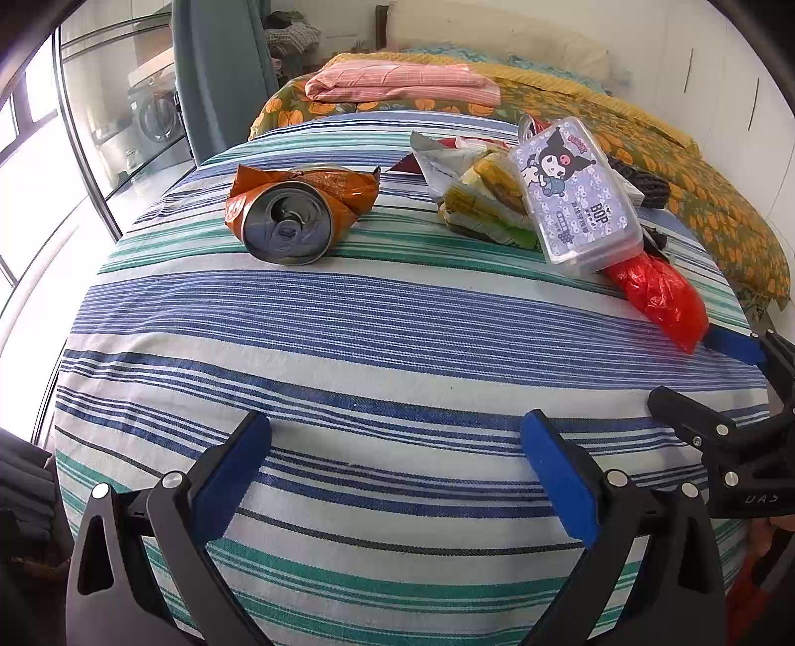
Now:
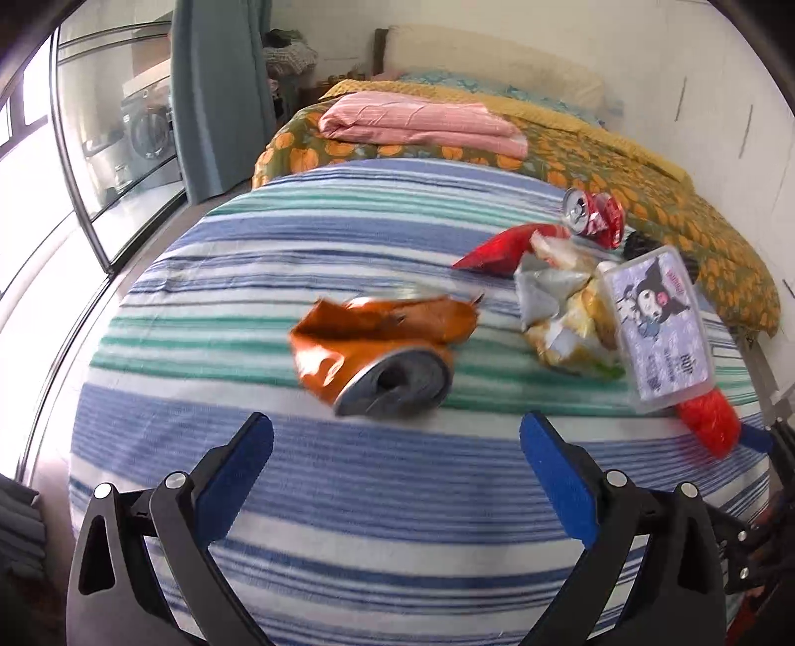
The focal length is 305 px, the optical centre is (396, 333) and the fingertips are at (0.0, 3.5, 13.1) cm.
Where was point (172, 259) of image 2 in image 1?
[169, 196]
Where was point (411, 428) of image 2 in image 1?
[313, 269]
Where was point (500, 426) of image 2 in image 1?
[393, 270]
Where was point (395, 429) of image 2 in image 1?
[300, 271]
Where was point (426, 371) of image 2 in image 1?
[310, 209]
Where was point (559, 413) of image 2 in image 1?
[461, 266]
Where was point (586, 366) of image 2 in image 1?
[489, 226]
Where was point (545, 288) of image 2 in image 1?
[441, 162]
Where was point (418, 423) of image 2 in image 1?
[319, 267]
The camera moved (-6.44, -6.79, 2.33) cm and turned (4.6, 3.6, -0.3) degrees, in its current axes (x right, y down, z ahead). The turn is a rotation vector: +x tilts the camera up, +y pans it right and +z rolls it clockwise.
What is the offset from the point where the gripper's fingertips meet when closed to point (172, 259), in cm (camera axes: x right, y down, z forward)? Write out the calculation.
Same point in image 1: (169, 196)
Lens distortion: too large to triangulate
Depth by eye ≈ 21.6 cm
Right of the camera ≈ -20.3 cm
Down from the camera ≈ -6.7 cm
From the fingertips = (right, down, depth) - fingertips = (-20.3, -6.7, 21.6) - (0.0, 3.5, 13.1) = (-20.3, -10.2, 8.5) cm
Between the fingers? no
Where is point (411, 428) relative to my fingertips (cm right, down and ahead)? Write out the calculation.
Same point in image 1: (313, 269)
Lens distortion: small
With the camera's turn undone = (313, 269) rotated by (-4.6, -3.6, 0.3) degrees = (294, 293)
Disparity in y = 293 - 428 = -135 px
Pixels from centre = 293 - 333 = -40 px
Depth = (focal length · move down - pixels from centre · move ahead) / disparity = (305 · (-6.79) - (-40) · 2.33) / (-135) = (-2070.95 - (-93.2)) / (-135) = -1977.75 / (-135) = 14.7 cm
Right of the camera = (x - centre x) · depth / focal length = (411 - 396) · 14.7 / 305 = 0.7 cm
Down from the camera = (y - centre y) · depth / focal length = (428 - 333) · 14.7 / 305 = 4.6 cm
From the fingertips = (right, down, depth) - fingertips = (0.7, 4.6, 14.7) - (0.0, 3.5, 13.1) = (0.7, 1.1, 1.6) cm
Between the fingers? maybe
